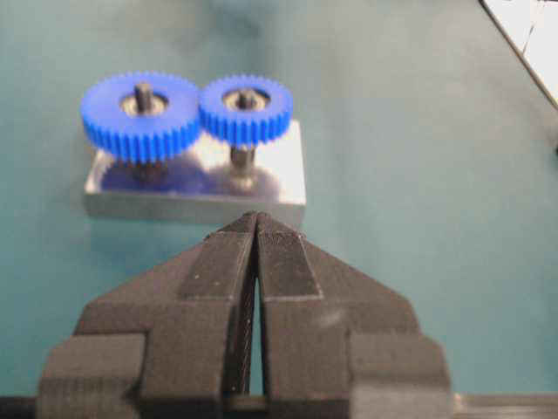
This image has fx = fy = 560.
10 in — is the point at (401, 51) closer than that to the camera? No.
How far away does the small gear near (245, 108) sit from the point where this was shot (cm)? About 37.9 cm.
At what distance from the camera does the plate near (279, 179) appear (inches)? About 15.9 in.
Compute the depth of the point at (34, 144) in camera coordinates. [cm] About 44.6 cm.
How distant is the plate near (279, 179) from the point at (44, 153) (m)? About 0.191 m.
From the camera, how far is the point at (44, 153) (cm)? About 44.0 cm.
